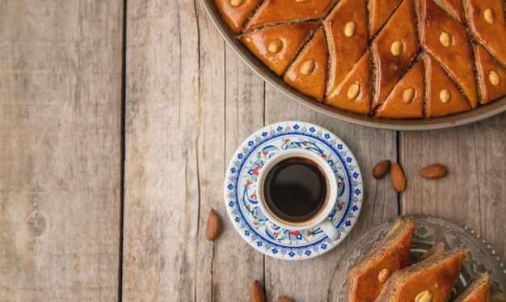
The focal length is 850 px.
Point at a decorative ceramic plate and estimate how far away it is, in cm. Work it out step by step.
Position in the image: (248, 199)
Endpoints: (248, 243), (334, 134)
Size in the image = √((334 - 248)² + (243 - 134)²) = 139 px
Physical size ≈ 11.0 cm
Distance from the camera = focal length · physical size / size in the image = 850 · 11.0 / 139 = 67.3 cm
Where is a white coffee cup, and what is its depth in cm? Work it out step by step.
Position in the image: (298, 191)
Endpoints: (271, 157), (337, 239)
Size in the image = √((337 - 271)² + (239 - 157)²) = 105 px
Physical size ≈ 8.2 cm
Distance from the camera = focal length · physical size / size in the image = 850 · 8.2 / 105 = 66.4 cm
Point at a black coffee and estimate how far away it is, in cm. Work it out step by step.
Position in the image: (295, 189)
Endpoints: (289, 220), (301, 157)
Size in the image = √((301 - 289)² + (220 - 157)²) = 64 px
Physical size ≈ 5.0 cm
Distance from the camera = focal length · physical size / size in the image = 850 · 5.0 / 64 = 66.4 cm
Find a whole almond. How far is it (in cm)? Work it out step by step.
Position in the image: (212, 226)
Endpoints: (212, 240), (213, 209)
Size in the image = √((213 - 212)² + (240 - 209)²) = 31 px
Physical size ≈ 2.5 cm
Distance from the camera = focal length · physical size / size in the image = 850 · 2.5 / 31 = 68.5 cm
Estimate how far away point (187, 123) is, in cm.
69.5
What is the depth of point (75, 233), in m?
0.70
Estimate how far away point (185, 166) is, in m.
0.69
